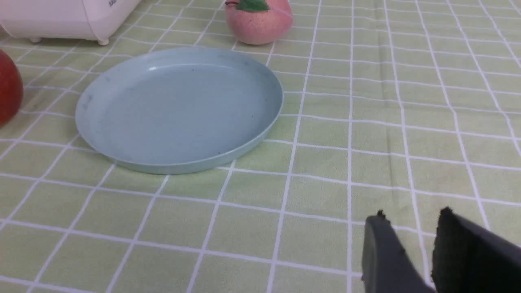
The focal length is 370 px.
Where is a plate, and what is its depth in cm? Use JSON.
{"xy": [178, 111], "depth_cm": 35.2}
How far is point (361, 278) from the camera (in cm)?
22.9
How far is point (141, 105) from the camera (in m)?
0.360
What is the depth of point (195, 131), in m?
0.330
